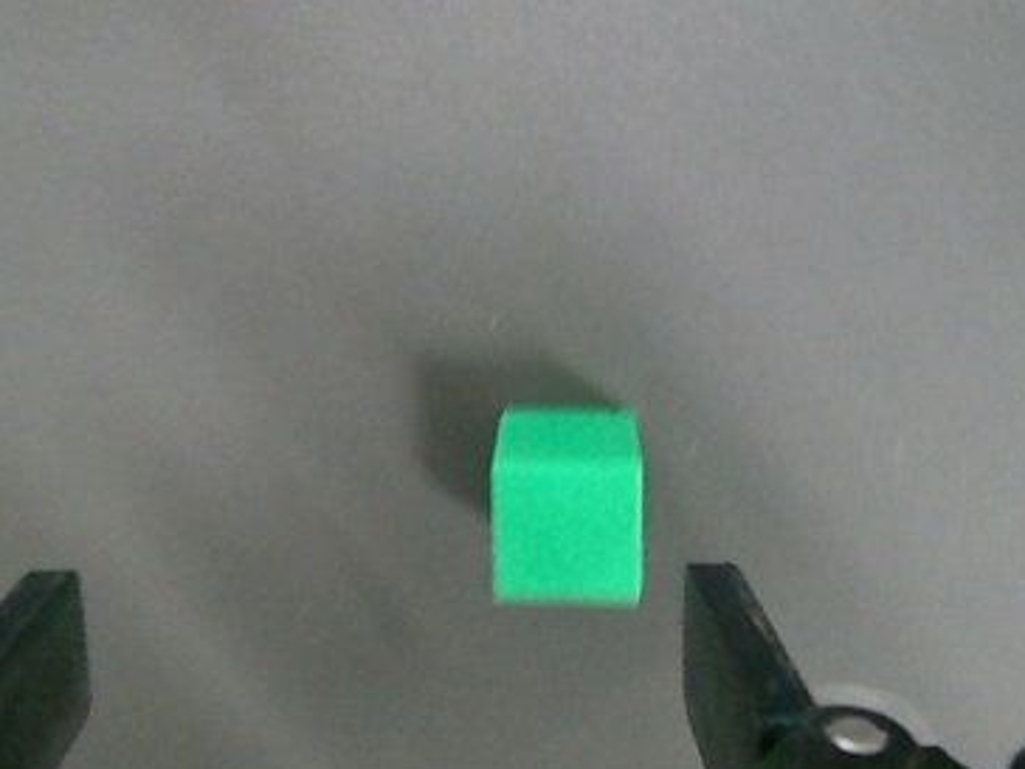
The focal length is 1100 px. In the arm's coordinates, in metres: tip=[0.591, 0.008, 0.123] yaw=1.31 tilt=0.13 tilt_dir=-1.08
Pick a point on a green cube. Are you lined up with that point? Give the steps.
Green cube: pixel (570, 460)
Where the gripper would land: (459, 394)
Offset right in the picture ≈ 0.028 m
Offset up in the picture ≈ -0.006 m
Picture right, in the arm's axes = (cos(yaw), sin(yaw)) = (cos(1.31), sin(1.31)) = (0.258, 0.966)
Picture up, in the arm's axes = (-sin(yaw), cos(yaw)) = (-0.966, 0.258)
Move = offset right * picture right + offset up * picture up = 0.028 * (0.258, 0.966) + (-0.006) * (-0.966, 0.258) = (0.013, 0.025) m
Goal = tip + move = (0.591, 0.008) + (0.013, 0.025) = (0.604, 0.033) m
Length of the move = sqrt(0.013^2 + 0.025^2) = 0.028 m
Lined up (within 0.02 m)? 0.028 >= 0.02, so no
